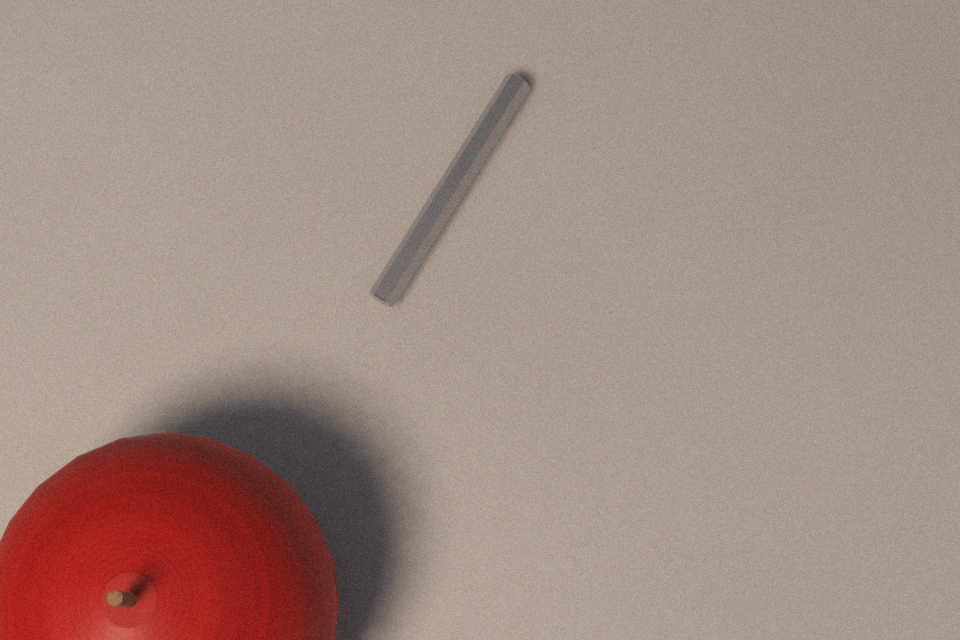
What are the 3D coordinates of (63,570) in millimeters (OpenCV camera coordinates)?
(-68, 41, 278)

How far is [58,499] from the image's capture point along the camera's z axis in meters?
0.286

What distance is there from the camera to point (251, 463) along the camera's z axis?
29.9 centimetres

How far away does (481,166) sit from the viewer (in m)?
0.348

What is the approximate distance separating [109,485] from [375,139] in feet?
0.331

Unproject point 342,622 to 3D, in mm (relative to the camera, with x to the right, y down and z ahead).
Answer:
(-27, 59, 330)

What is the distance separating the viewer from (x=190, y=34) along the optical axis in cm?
35.5

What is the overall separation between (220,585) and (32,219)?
107 millimetres

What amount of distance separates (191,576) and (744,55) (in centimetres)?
15.9

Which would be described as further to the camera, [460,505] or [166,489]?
[460,505]

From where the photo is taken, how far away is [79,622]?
0.275m

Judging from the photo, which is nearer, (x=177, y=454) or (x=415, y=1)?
(x=177, y=454)

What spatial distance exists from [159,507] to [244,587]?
0.064 ft

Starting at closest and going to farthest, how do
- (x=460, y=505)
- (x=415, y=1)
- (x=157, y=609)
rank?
(x=157, y=609) < (x=460, y=505) < (x=415, y=1)

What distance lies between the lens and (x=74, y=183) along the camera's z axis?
349mm

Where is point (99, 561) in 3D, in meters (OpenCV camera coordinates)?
(-0.062, 0.039, 0.277)

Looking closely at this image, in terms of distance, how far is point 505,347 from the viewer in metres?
0.340

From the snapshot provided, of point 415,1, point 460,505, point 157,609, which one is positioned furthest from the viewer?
point 415,1

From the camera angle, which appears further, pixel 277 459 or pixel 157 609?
pixel 277 459

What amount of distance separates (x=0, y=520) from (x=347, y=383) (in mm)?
73

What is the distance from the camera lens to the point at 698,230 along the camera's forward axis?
0.345 m

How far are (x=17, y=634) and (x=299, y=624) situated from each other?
0.152 ft

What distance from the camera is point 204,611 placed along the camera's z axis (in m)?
0.276
